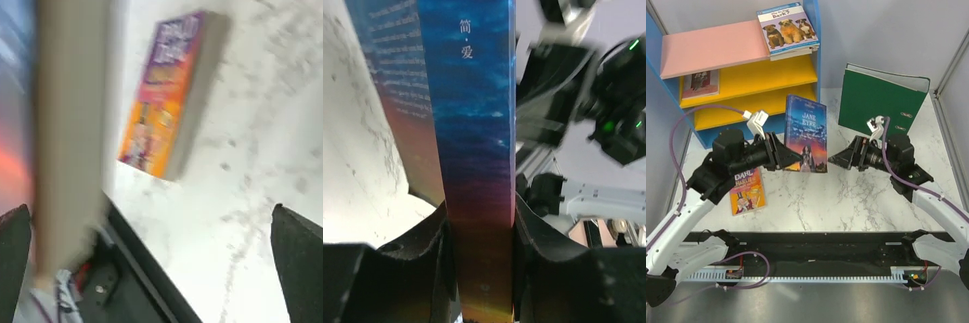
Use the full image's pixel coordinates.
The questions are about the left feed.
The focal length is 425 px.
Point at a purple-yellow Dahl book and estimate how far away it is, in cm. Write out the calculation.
Location: (166, 93)
Edge pixels: (147, 173), (197, 11)
Size in the image = sqrt((197 - 147)^2 + (173 - 11)^2) = 170 px
Physical size ≈ 19.5 cm
Depth = focal length * physical size / size in the image = 425 * 19.5 / 170 = 48.8 cm
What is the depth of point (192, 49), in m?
0.477
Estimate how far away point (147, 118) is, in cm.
53.9
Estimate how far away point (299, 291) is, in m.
0.120
